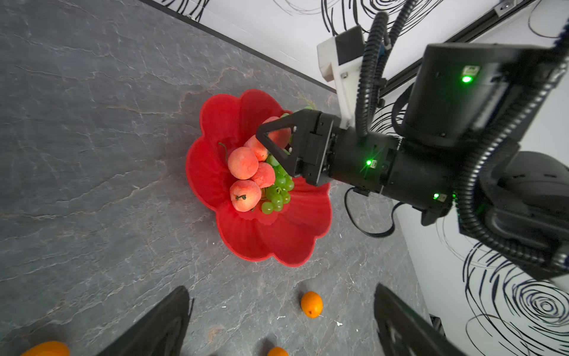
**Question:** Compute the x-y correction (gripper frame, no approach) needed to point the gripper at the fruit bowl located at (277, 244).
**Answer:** Left: 0.007 m; down: 0.119 m

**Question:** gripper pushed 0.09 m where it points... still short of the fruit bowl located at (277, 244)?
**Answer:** Yes

